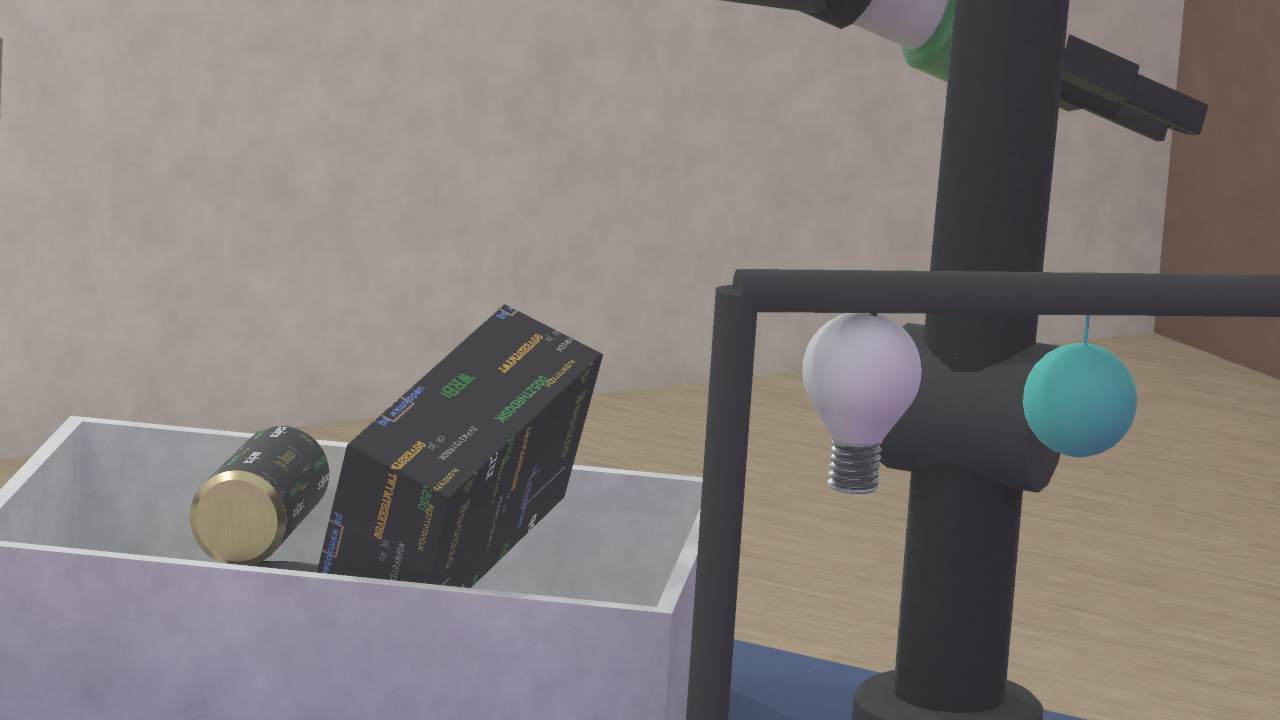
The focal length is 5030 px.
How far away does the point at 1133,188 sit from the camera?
7.25 m

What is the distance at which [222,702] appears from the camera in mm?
2628

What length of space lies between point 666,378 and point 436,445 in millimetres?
4255

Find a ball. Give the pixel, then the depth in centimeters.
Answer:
(1080,400), 248.0 centimeters

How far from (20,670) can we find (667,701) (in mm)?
341

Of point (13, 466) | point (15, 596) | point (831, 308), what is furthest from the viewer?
point (13, 466)

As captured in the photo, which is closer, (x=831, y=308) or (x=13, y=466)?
(x=831, y=308)

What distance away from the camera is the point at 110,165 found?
630.1cm

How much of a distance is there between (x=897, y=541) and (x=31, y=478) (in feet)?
11.57

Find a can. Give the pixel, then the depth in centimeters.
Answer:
(259, 496), 269.8 centimeters

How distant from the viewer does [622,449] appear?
6.55 metres

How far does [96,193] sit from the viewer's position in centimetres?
629.9

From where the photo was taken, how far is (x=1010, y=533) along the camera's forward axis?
271.4cm

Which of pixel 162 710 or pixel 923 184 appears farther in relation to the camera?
pixel 923 184

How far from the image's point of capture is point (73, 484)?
2.86m

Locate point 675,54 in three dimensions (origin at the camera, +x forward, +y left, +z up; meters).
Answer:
(6.744, -0.048, 0.410)

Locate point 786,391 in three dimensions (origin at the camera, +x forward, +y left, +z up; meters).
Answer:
(6.885, -0.201, -0.043)

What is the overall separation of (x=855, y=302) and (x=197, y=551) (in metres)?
0.57

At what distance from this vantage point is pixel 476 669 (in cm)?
260.5
